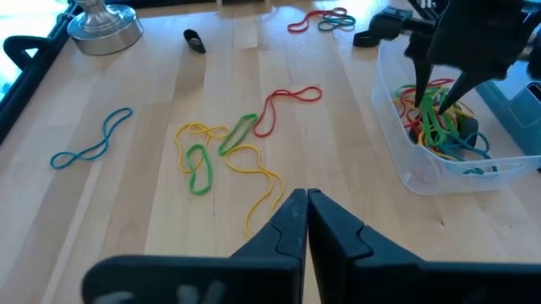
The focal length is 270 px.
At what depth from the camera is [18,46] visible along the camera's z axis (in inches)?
19.46

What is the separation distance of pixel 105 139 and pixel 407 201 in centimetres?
40.4

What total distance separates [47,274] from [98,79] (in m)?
0.322

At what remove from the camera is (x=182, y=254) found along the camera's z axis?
0.948 feet

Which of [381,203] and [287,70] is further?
[287,70]

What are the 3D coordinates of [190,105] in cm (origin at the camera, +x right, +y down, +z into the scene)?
(-12.7, -7.7, 42.1)

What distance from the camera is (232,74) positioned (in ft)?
1.508

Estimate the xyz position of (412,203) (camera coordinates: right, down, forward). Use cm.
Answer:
(15.9, 5.6, 31.0)

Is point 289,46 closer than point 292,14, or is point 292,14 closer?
point 289,46

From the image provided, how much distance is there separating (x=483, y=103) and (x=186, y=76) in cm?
46.3

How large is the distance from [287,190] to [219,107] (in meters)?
0.174

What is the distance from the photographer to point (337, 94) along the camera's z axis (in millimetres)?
421

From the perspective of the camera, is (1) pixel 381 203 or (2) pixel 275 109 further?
(2) pixel 275 109

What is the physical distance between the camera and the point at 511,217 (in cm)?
29.5

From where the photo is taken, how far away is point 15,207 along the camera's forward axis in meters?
0.330

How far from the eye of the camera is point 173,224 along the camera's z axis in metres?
0.309

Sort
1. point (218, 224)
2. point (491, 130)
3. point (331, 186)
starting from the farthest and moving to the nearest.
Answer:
point (491, 130) > point (331, 186) > point (218, 224)

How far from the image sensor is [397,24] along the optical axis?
0.279m

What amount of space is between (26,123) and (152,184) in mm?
251

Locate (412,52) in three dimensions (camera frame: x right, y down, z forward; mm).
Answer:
(149, -110, 292)

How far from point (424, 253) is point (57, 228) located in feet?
1.328

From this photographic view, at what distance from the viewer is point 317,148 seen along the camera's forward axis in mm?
363

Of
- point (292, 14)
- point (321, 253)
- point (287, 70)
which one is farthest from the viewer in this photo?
point (292, 14)
